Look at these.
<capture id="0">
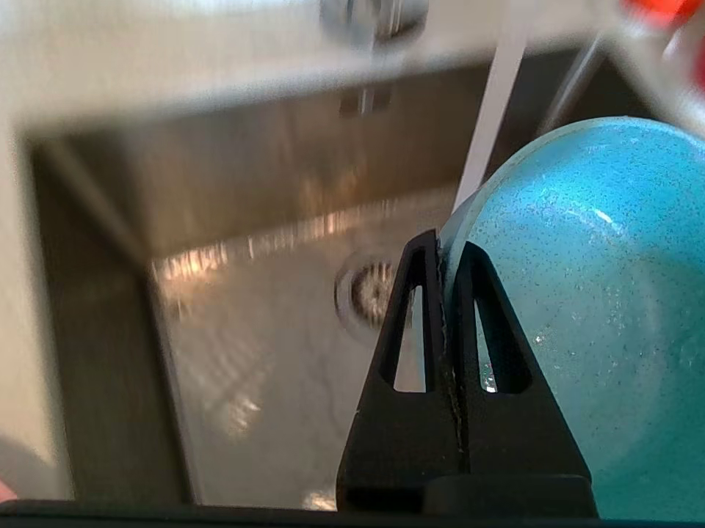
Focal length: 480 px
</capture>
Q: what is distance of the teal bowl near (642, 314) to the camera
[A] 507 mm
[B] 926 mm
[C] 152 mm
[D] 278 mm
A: C
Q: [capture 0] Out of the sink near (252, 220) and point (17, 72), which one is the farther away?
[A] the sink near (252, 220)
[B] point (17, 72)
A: A
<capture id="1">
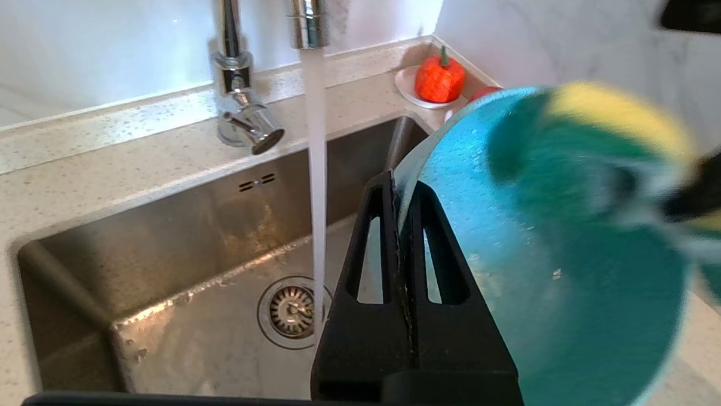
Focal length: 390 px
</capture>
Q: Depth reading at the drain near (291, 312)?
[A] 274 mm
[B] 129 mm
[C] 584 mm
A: C
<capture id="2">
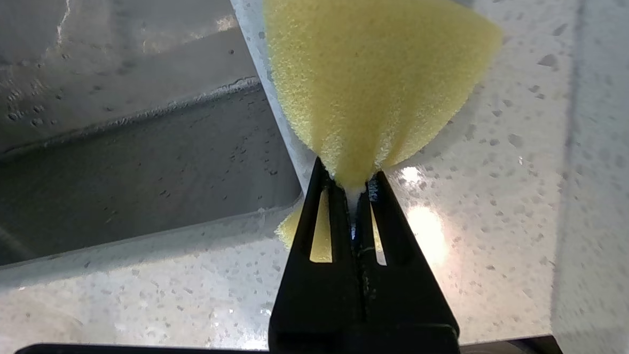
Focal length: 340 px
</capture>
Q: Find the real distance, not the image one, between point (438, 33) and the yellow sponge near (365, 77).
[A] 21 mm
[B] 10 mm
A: A
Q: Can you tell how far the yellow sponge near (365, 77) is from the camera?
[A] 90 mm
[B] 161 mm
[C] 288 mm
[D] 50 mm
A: A
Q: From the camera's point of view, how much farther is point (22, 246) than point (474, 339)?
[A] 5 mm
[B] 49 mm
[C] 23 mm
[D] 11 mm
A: B
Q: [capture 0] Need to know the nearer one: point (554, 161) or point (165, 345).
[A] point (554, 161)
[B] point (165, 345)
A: A
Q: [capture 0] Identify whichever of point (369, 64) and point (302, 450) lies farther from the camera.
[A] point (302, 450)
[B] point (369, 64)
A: A
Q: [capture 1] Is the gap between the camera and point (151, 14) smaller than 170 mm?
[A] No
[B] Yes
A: A
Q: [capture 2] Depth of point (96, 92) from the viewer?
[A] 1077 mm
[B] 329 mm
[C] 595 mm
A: B
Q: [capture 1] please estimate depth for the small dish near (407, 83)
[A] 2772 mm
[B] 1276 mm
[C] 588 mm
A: C
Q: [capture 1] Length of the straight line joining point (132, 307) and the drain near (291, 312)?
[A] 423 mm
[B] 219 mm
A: B
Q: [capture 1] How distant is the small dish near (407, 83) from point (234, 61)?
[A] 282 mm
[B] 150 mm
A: A
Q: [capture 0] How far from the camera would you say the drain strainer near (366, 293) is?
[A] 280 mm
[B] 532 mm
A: B
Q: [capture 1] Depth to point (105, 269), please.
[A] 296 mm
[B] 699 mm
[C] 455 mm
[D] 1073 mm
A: C
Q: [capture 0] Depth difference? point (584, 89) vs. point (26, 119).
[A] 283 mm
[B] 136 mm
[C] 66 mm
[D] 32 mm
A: B
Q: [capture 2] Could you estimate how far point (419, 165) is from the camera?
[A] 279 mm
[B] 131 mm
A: B
